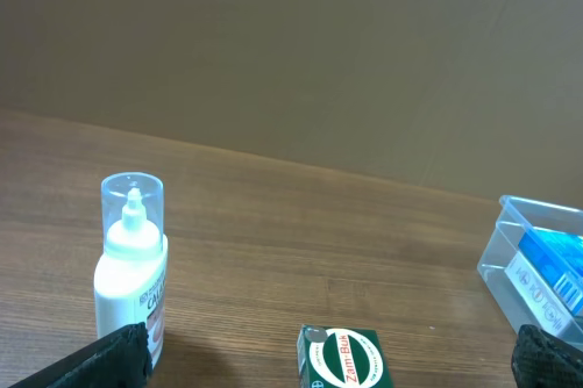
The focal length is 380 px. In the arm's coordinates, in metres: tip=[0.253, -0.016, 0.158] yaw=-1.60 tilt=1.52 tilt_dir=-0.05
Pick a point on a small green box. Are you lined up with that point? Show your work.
Small green box: at (345, 373)
Going straight down, the gripper lands: below the image
Offset right in the image: about 0.045 m
Offset up in the image: about 0.105 m
Image right, in the arm's axes = (cos(yaw), sin(yaw)) = (cos(-1.60), sin(-1.60)) = (-0.029, -1.000)
Image up, in the arm's axes = (-sin(yaw), cos(yaw)) = (1.000, -0.029)
Move = offset right * image right + offset up * image up = 0.045 * (-0.029, -1.000) + 0.105 * (1.000, -0.029) = (0.104, -0.048) m
Goal = tip + move = (0.253, -0.016) + (0.104, -0.048) = (0.357, -0.064) m
Distance to move = sqrt(0.104^2 + (-0.048)^2) = 0.115 m
Lined up (within 0.02 m)? 0.115 >= 0.02, so no
